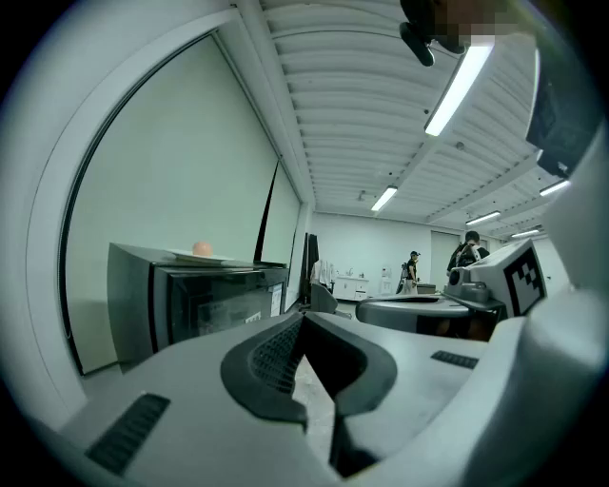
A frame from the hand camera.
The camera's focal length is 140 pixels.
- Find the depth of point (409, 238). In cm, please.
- Approximately 434.0cm.
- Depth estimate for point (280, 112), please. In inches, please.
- Approximately 55.5in.
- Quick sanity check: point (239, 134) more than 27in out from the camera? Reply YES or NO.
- YES.
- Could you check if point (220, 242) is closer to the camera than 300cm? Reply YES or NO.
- YES.
